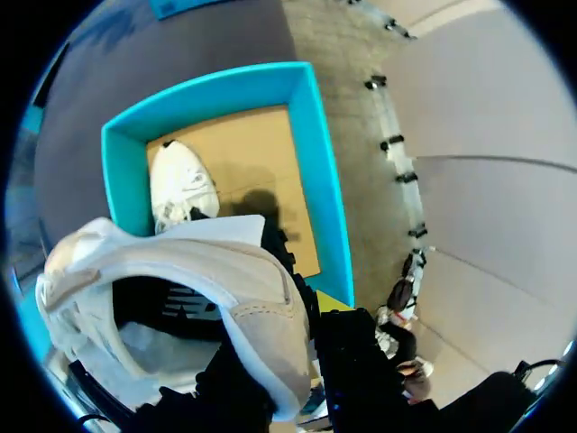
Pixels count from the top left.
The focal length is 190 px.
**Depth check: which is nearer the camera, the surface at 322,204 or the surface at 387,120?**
For the surface at 322,204 versus the surface at 387,120, closer to the camera is the surface at 322,204.

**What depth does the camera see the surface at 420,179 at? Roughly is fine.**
Measured from the camera, the surface at 420,179 is 4 feet away.

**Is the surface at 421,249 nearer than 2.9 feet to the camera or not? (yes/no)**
no

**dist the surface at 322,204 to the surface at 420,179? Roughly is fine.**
Measured point to point, the surface at 322,204 and the surface at 420,179 are 4 feet apart.

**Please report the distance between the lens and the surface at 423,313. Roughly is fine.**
From the lens, the surface at 423,313 is about 5 feet away.

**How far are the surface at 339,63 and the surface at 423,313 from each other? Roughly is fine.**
A straight line from the surface at 339,63 to the surface at 423,313 would be 8 feet long.

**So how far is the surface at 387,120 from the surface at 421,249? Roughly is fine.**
Taking depth into account, the surface at 387,120 and the surface at 421,249 are 4 feet apart.

